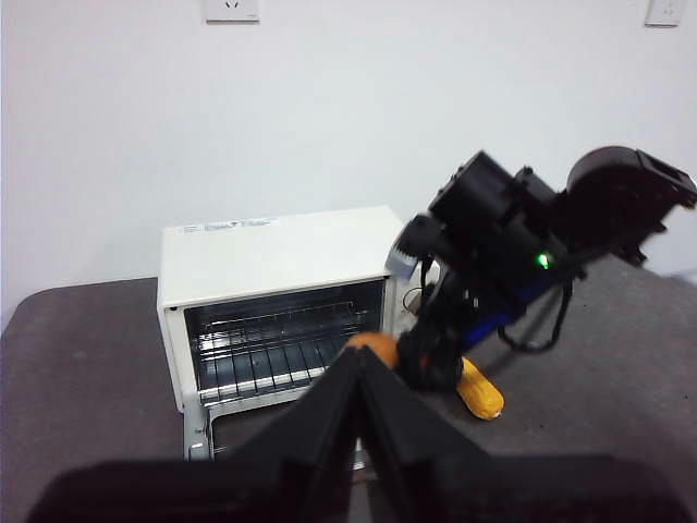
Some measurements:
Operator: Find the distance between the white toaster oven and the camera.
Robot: Roughly 81.5 cm from the viewpoint.
